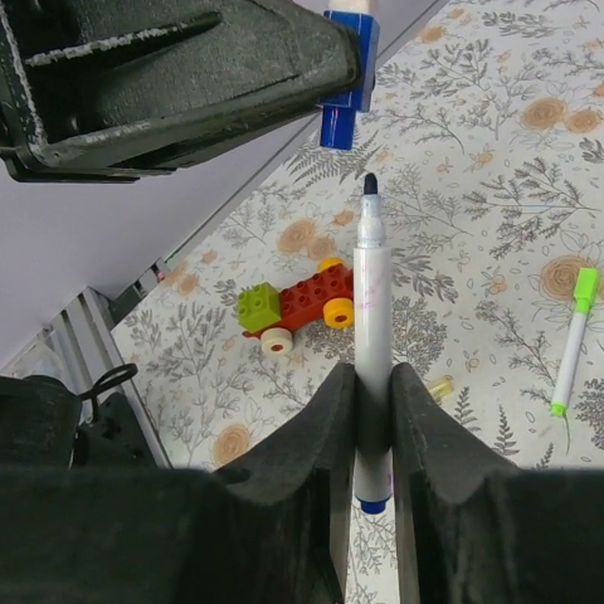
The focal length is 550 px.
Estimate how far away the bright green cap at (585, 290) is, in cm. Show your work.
True size ≈ 3.2 cm
Edge pixels: (579, 313), (591, 269)
Apparent size = √((591 - 579)² + (313 - 269)²) = 46 px
Depth = focal length · true size / apparent size = 550 · 3.2 / 46 = 38.3 cm
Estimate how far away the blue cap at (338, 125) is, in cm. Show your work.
True size ≈ 1.1 cm
Edge pixels: (336, 149), (340, 107)
Apparent size = √((340 - 336)² + (149 - 107)²) = 42 px
Depth = focal length · true size / apparent size = 550 · 1.1 / 42 = 14.4 cm
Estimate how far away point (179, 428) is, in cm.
49.8
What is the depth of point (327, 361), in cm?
45.9
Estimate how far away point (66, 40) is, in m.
0.139
